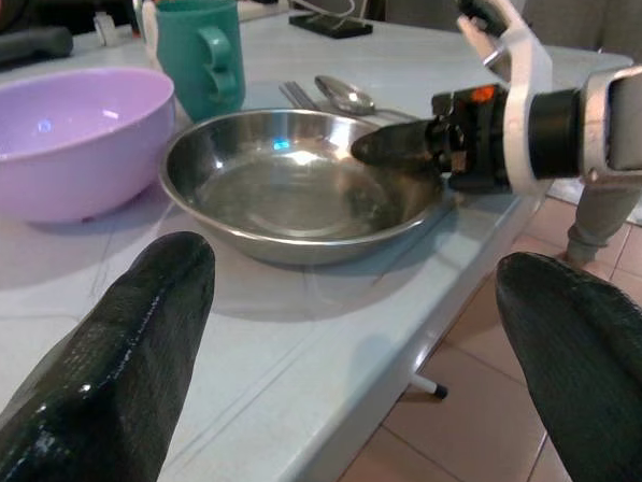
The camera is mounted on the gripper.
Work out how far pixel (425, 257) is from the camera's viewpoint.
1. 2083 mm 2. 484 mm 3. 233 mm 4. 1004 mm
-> 3
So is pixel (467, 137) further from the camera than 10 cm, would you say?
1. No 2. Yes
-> 2
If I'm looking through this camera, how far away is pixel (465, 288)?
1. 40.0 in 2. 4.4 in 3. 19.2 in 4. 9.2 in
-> 4
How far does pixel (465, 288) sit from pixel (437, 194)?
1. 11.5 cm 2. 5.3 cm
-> 2
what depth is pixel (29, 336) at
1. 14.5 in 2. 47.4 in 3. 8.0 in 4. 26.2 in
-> 3
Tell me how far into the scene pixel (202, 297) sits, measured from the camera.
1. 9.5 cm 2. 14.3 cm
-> 1
